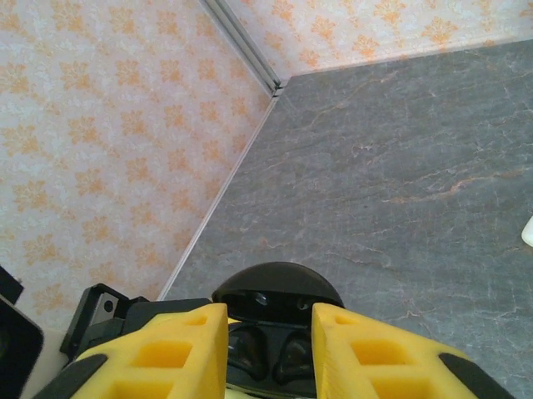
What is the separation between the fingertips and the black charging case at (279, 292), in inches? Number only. 0.5
